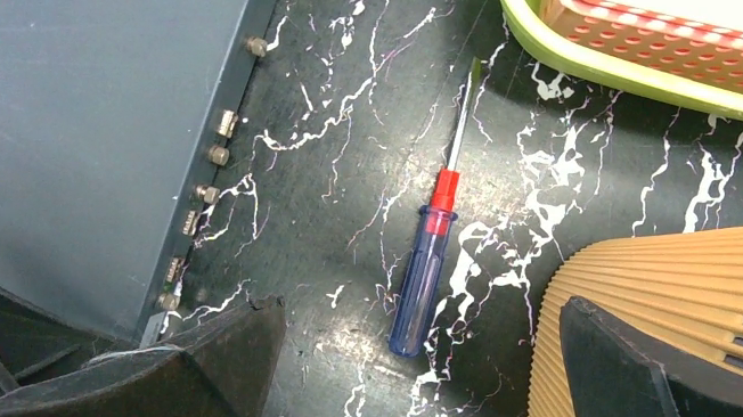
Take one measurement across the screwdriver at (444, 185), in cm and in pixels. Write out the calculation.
Real size: about 19.3 cm
Edge pixels: (404, 355), (474, 59)
Size in pixels = sqrt((474 - 404)^2 + (355 - 59)^2) = 304 px
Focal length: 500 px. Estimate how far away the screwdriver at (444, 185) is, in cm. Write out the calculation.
Depth = focal length * real size / size in pixels = 500 * 19.3 / 304 = 31.7 cm
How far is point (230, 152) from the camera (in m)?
0.310
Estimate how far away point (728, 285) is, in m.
0.151
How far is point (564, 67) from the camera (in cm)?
29.6
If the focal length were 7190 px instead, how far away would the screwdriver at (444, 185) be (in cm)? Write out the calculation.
Depth = focal length * real size / size in pixels = 7190 * 19.3 / 304 = 456.5 cm
